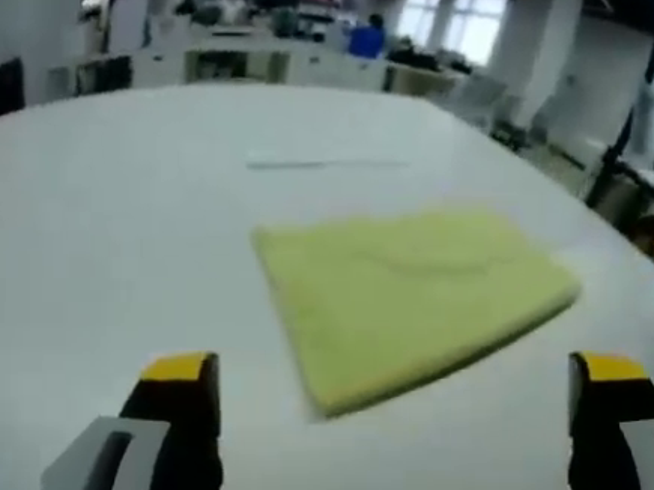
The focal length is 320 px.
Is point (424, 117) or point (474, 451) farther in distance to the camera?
point (424, 117)

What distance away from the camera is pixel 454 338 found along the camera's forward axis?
27.3 centimetres

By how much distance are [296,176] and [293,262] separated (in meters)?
0.195

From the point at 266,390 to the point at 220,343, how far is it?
0.057 metres

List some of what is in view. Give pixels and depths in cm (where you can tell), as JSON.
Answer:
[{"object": "round white desk", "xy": [78, 230]}, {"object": "folded yellow-green cloth garment", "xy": [409, 298], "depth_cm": 31.0}]

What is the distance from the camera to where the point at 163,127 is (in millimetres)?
589

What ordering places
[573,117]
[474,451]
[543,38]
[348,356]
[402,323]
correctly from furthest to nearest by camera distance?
[573,117], [543,38], [402,323], [348,356], [474,451]

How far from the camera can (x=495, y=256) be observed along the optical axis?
38.1cm

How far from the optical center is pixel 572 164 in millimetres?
3511

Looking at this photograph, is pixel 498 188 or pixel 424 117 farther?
pixel 424 117

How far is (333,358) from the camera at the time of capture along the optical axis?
24.9 centimetres

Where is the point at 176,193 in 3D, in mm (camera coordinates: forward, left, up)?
(407, 212, 67)

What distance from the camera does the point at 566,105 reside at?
11.072 ft

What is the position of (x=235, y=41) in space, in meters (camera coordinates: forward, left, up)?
(2.144, 0.827, 1.598)

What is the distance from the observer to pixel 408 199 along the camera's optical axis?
1.564 feet

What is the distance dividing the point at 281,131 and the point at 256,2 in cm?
600.3

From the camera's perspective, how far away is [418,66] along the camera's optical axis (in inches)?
96.70

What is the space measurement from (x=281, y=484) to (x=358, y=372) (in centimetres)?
11.1
